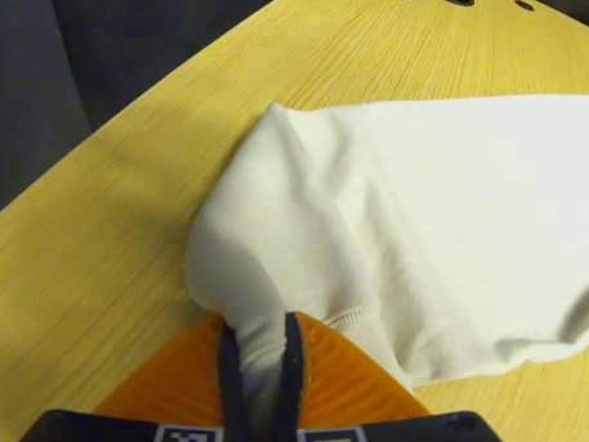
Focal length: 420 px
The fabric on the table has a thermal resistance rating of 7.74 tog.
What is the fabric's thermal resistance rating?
The fabric's thermal resistance rating is 7.74 tog.
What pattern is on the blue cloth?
The cloth is white and looks plain.
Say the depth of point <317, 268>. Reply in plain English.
I'd say 17.2cm.
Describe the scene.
A gripper with orange fingers is holding part of a white, cream-looking cloth with a ribbed section. The cloth lies partly spread out on a yellowish wood-grain surface. The area beyond the edge of the surface is dark.
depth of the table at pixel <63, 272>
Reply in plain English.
Looks like 16.2cm.
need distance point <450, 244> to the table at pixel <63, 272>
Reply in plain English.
About 18.1cm.
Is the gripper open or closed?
Closed on the fabric.
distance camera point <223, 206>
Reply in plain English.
Approximately 18.1cm.
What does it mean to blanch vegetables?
Boil briefly, then cool in ice water.
